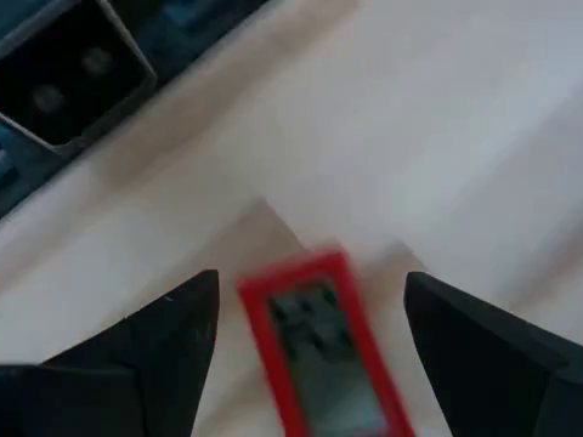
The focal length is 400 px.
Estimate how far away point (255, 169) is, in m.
0.138
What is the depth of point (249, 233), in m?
0.135
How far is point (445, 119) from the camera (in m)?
0.136
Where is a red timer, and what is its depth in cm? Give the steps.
Location: (333, 390)
Edge pixels: (267, 375), (373, 340)
Span in the image = √((373 − 267)² + (375 − 340)²) = 112 px
Physical span ≈ 3.2 cm
Distance = focal length × physical span ÷ span in the image = 400 × 3.2 ÷ 112 = 11.4 cm
